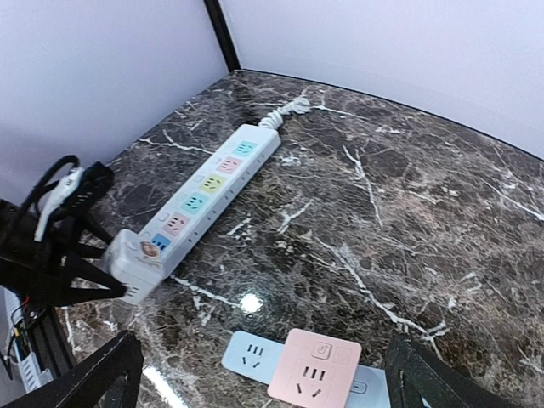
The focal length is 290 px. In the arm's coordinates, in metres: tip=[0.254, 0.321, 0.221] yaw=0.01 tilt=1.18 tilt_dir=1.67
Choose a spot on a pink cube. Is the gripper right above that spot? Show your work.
Pink cube: pixel (315, 375)
Going straight down, the gripper lands at: (304, 385)
Error right in the picture ≈ 0.009 m
Error up in the picture ≈ 0.007 m
Picture right, in the arm's axes = (cos(yaw), sin(yaw)) = (cos(0.01), sin(0.01)) = (1.000, 0.010)
Picture up, in the arm's axes = (-sin(yaw), cos(yaw)) = (-0.010, 1.000)
Move = error right × picture right + error up × picture up = 0.009 × (1.000, 0.010) + 0.007 × (-0.010, 1.000) = (0.009, 0.007) m
Target = tip + move = (0.254, 0.321) + (0.009, 0.007) = (0.263, 0.328) m
Length of the move = √(0.009² + 0.007²) = 0.011 m
Lined up (within 0.02 m)? 0.011 < 0.02, so yes
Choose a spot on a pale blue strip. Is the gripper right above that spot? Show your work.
Pale blue strip: pixel (246, 352)
Going straight down, the gripper lands at: (304, 385)
Error right in the picture ≈ -0.063 m
Error up in the picture ≈ 0.044 m
Picture right, in the arm's axes = (cos(yaw), sin(yaw)) = (cos(0.01), sin(0.01)) = (1.000, 0.010)
Picture up, in the arm's axes = (-sin(yaw), cos(yaw)) = (-0.010, 1.000)
Move = error right × picture right + error up × picture up = -0.063 × (1.000, 0.010) + 0.044 × (-0.010, 1.000) = (-0.063, 0.043) m
Target = tip + move = (0.254, 0.321) + (-0.063, 0.043) = (0.191, 0.364) m
Length of the move = √((-0.063)² + 0.043²) = 0.076 m
Lined up (within 0.02 m)? 0.076 ≥ 0.02, so no
